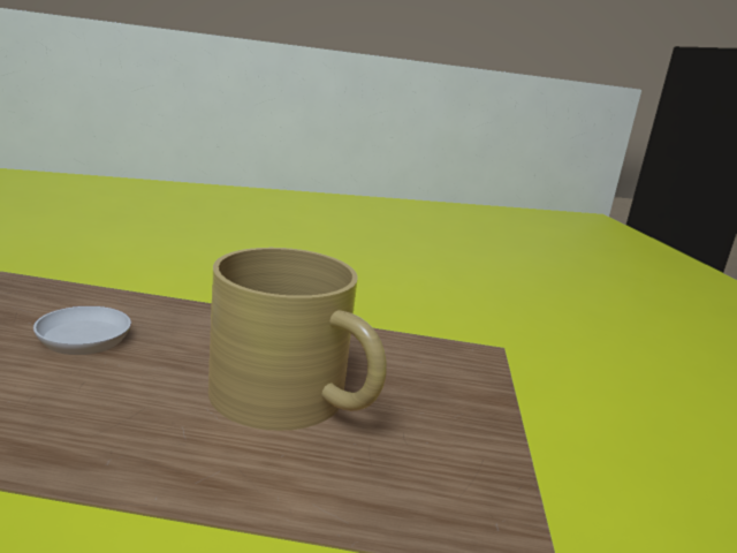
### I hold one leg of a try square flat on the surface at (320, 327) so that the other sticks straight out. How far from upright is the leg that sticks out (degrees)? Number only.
90

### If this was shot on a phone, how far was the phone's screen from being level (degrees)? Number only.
70

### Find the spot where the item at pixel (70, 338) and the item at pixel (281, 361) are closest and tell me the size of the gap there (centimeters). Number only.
7.2

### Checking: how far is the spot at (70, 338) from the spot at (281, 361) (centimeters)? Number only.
17.1

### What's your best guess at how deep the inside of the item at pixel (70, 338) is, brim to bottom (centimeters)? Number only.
0.9

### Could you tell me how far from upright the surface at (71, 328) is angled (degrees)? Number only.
89

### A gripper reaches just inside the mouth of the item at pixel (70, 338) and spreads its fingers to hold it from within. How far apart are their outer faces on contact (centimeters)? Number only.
5.6

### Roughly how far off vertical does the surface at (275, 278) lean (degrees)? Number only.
0

